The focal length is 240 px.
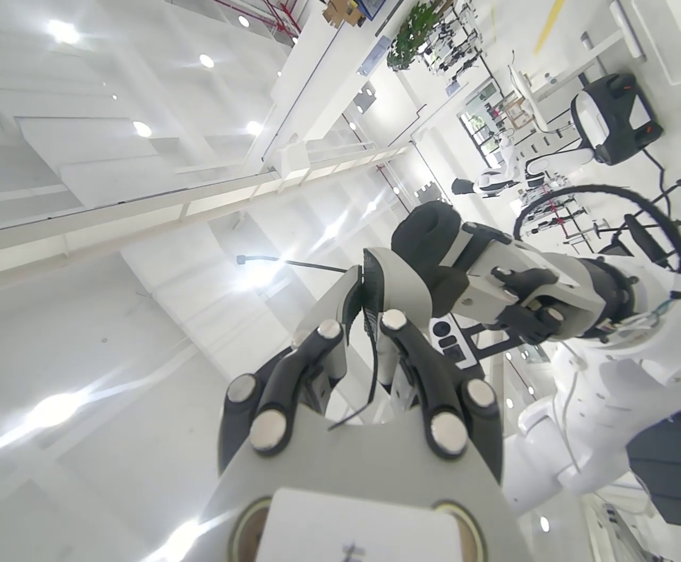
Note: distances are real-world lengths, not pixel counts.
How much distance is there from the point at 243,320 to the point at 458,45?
30.179 ft

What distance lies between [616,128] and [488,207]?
20.054ft

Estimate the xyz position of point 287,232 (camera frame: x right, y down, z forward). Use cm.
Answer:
(-212.3, -86.3, 681.2)

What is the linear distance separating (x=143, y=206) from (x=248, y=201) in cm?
238.8

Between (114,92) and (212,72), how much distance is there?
2205mm

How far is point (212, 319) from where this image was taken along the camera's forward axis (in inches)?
211.56

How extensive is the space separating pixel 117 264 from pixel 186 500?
4.76m

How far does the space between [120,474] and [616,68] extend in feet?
27.53

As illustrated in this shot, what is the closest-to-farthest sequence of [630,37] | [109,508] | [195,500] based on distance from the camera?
1. [630,37]
2. [109,508]
3. [195,500]

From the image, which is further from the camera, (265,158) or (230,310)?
(265,158)

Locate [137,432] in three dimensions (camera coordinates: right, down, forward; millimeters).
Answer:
(-4109, 3117, 4352)

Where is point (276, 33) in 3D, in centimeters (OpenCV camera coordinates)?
(-267.4, -724.3, 749.7)

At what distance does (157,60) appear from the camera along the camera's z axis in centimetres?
536.0

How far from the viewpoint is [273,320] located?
6140 mm

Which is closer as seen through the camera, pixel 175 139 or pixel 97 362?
pixel 97 362

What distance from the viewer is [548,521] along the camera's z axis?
4969 millimetres

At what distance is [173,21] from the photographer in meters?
5.67

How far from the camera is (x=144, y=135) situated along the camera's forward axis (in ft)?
15.93

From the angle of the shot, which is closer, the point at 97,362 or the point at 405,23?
the point at 97,362

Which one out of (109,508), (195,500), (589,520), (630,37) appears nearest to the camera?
(630,37)

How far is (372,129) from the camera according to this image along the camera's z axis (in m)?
9.41

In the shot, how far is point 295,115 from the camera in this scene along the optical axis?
6.09m

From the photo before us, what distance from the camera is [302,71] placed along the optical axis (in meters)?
5.55
